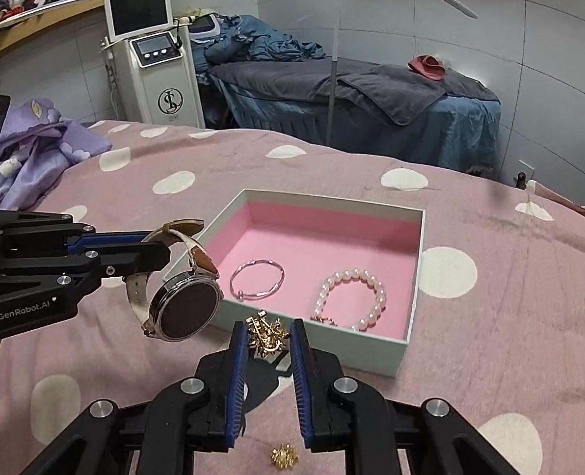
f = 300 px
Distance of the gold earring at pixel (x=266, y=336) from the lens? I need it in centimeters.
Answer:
12.0
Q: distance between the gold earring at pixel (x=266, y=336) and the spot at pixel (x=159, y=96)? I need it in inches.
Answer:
58.2
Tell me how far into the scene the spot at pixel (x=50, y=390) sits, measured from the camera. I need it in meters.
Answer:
0.172
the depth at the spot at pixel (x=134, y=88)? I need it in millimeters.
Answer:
1140
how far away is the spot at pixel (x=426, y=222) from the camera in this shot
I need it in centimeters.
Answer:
32.1
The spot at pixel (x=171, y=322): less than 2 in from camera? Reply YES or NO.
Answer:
NO
